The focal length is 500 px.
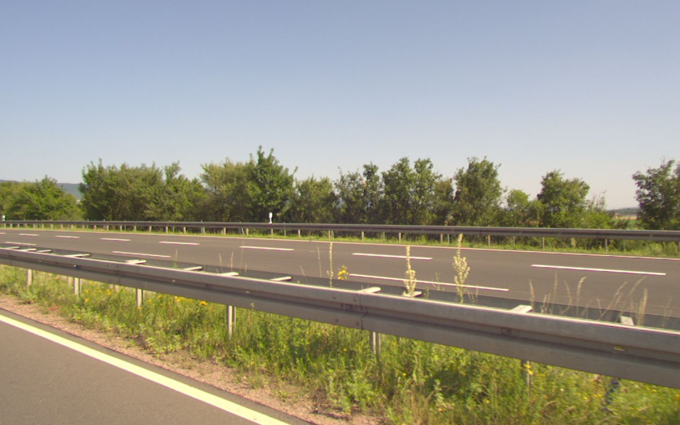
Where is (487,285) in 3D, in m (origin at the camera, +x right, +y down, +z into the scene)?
(3.10, 1.48, 10.40)

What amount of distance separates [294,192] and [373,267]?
57.8 feet

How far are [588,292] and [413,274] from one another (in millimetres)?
4118

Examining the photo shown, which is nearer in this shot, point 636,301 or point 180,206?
point 636,301

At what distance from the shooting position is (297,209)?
30746 mm

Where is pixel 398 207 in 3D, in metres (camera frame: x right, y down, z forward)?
(3.41, -0.31, 28.90)

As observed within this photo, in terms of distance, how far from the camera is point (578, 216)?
22.7 m

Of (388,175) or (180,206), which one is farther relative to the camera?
(180,206)

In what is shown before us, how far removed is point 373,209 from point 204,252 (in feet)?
38.1

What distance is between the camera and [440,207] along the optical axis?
24.3 metres

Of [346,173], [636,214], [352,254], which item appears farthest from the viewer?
[346,173]

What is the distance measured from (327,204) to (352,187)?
2.07 metres

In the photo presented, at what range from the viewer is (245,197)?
35.1m

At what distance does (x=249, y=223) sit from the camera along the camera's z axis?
33.1 metres

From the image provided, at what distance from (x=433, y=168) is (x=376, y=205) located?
161 inches

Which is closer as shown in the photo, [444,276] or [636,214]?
[444,276]

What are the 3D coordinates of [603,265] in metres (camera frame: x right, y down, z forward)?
(6.95, 1.35, 13.03)

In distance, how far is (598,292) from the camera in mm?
9307

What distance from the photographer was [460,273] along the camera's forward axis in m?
12.1

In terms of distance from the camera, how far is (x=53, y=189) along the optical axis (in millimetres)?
59521

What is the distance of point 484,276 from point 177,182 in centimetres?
3369

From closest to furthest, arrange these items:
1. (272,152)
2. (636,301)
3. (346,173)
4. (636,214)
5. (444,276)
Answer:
(636,301) → (444,276) → (636,214) → (346,173) → (272,152)

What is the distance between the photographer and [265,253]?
736 inches
